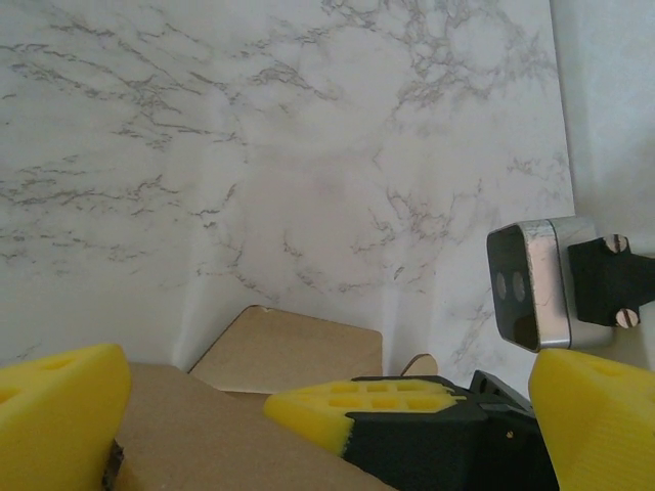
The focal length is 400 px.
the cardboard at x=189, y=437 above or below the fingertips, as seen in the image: Below
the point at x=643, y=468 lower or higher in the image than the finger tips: Lower
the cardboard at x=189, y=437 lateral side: Left
